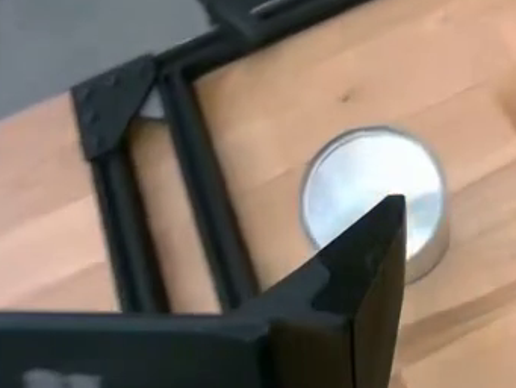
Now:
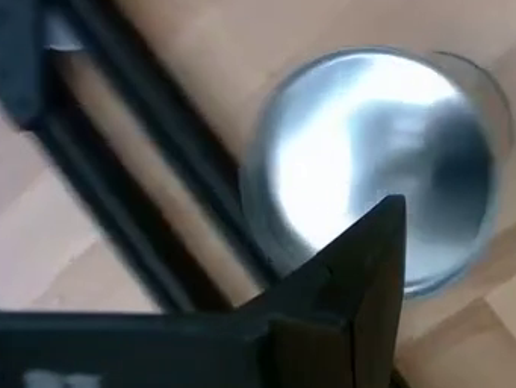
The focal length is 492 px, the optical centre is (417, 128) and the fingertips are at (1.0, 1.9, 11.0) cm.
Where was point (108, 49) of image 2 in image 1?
[185, 125]
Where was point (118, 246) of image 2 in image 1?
[117, 271]
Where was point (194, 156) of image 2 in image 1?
[217, 211]
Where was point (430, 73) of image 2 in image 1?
[426, 161]
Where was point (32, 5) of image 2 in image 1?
[145, 82]
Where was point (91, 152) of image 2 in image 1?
[132, 191]
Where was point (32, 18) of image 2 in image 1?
[141, 90]
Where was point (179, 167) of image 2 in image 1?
[199, 217]
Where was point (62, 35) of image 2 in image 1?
[156, 107]
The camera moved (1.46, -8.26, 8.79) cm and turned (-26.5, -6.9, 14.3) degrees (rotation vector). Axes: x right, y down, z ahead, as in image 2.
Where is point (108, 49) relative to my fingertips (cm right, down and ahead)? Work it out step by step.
Same point in image 1: (185, 125)
Lens distortion: small
Corrected for the turn = (185, 125) rotated by (26.5, 6.9, -14.3) degrees = (215, -56)
Shift in x = 215 - 108 = 107 px
Pixels from centre = 215 - 417 = -202 px
Depth = (focal length * move right - pixels from centre * move ahead) / shift = (492 * 1.46 - (-202) * 8.79) / 107 = (718.32 - (-1775.58)) / 107 = 2493.9 / 107 = 23.3 cm
Right of the camera ≈ -14.8 cm
Down from the camera ≈ -3.8 cm
From the fingertips = (right, down, depth) - fingertips = (-14.8, -3.8, 23.3) - (1.0, 1.9, 11.0) = (-15.8, -5.7, 12.3) cm
Would closing now pinch that exact spot? no
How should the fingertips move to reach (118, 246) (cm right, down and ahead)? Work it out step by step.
Same point in image 1: (117, 271)
Lens distortion: small
Corrected for the turn = (117, 271) rotated by (26.5, 6.9, -14.3) degrees = (218, 95)
Shift in y = 95 - 246 = -151 px
Pixels from centre = 95 - 128 = -33 px
Depth = (focal length * move down - pixels from centre * move ahead) / shift = (492 * (-8.26) - (-33) * 8.79) / (-151) = (-4063.92 - (-290.07)) / (-151) = -3773.85 / (-151) = 25.0 cm
Right of the camera ≈ -15.4 cm
Down from the camera ≈ 6.1 cm
From the fingertips = (right, down, depth) - fingertips = (-15.4, 6.1, 25.0) - (1.0, 1.9, 11.0) = (-16.4, 4.2, 14.0) cm
Would closing now pinch that exact spot? no
